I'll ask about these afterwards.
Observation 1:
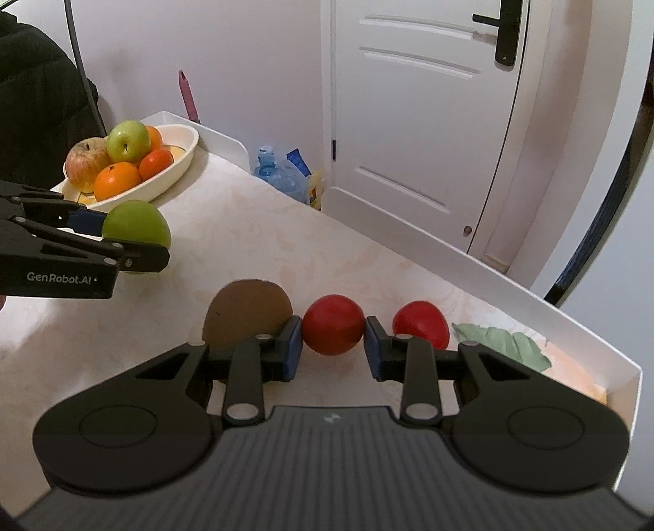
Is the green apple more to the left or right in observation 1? Left.
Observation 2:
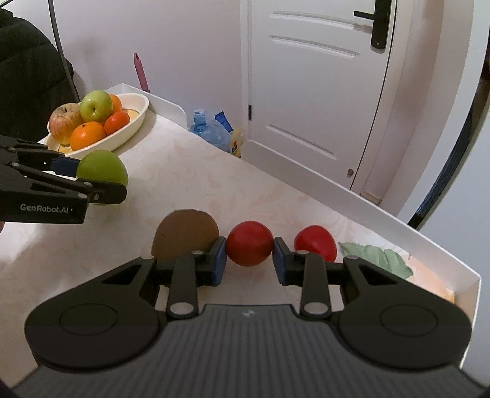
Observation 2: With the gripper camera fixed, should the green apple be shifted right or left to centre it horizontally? Right.
